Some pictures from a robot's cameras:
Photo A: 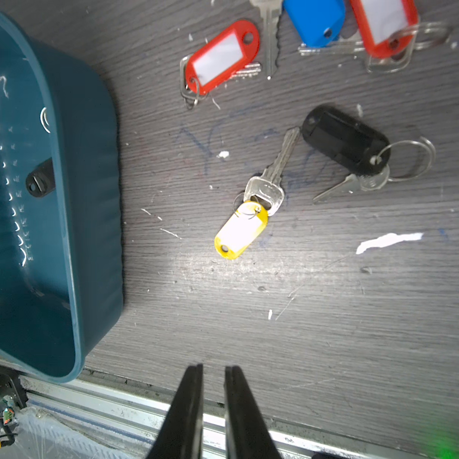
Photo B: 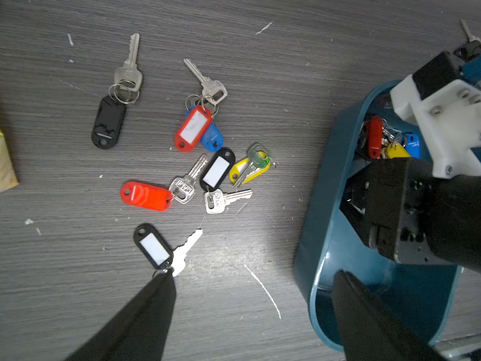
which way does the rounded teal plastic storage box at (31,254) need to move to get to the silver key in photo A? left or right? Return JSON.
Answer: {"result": "right"}
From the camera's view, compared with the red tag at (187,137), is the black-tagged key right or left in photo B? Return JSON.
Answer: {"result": "left"}
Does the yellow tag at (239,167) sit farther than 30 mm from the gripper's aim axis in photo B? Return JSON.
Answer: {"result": false}
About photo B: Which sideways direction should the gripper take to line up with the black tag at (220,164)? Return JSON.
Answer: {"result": "left"}
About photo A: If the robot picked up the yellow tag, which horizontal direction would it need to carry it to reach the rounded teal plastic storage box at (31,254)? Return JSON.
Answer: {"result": "left"}
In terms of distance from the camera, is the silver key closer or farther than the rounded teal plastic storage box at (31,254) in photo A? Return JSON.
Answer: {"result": "closer"}
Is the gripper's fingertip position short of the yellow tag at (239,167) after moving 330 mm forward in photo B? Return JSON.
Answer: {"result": false}
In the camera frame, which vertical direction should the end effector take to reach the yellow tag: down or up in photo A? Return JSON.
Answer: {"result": "up"}
